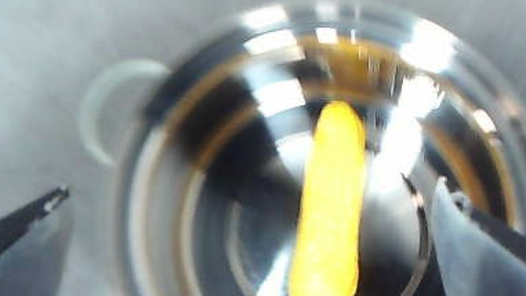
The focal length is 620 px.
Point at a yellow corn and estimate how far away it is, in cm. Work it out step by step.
Position in the image: (325, 257)
Edges: (301, 207), (360, 212)
Size in the image = √((360 - 301)² + (212 - 207)²) = 59 px
Physical size ≈ 3.6 cm
Depth = focal length × physical size / size in the image = 620 × 3.6 / 59 = 37.8 cm
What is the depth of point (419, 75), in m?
0.346
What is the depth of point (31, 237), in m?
0.106
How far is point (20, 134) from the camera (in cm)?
51.6
